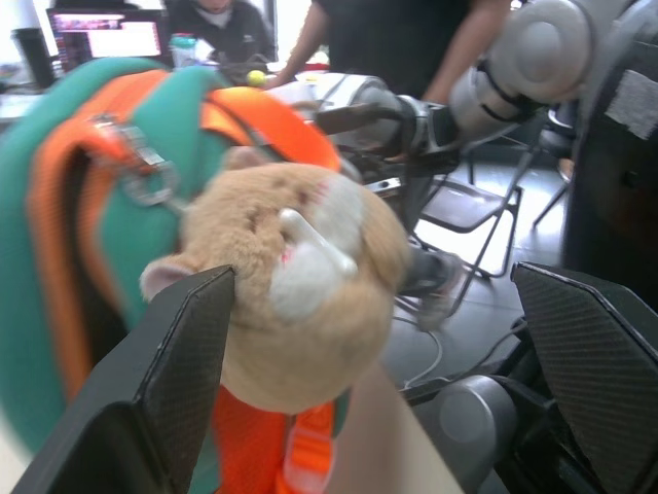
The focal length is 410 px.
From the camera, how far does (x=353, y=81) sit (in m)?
0.325

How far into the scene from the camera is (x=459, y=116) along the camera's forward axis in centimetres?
37.8

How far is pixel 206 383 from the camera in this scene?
0.249 ft

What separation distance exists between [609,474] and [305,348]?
6.6cm

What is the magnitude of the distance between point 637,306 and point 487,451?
0.446m

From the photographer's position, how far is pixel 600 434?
7.0cm

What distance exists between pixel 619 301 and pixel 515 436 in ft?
1.535

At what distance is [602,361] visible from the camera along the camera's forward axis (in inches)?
2.77

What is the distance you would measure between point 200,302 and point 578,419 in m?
0.074

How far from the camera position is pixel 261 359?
103 mm

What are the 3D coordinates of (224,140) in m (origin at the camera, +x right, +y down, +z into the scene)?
(-0.039, -0.040, 0.150)

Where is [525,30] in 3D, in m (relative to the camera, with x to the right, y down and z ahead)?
(0.144, -0.159, 0.292)

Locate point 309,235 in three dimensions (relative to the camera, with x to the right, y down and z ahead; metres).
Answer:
(-0.005, -0.004, 0.111)

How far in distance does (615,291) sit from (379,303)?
0.058 m

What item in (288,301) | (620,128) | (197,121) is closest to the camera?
(288,301)

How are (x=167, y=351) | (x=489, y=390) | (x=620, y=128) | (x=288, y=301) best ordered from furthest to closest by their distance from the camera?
(x=489, y=390) > (x=620, y=128) > (x=288, y=301) > (x=167, y=351)

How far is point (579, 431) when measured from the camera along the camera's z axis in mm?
75

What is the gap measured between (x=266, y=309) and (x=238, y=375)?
2.1cm

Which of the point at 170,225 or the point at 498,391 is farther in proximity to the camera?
the point at 498,391

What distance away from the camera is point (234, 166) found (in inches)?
5.63

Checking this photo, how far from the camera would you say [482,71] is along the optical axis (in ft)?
1.131

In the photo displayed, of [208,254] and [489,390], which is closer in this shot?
[208,254]

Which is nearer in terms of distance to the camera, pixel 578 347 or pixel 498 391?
pixel 578 347
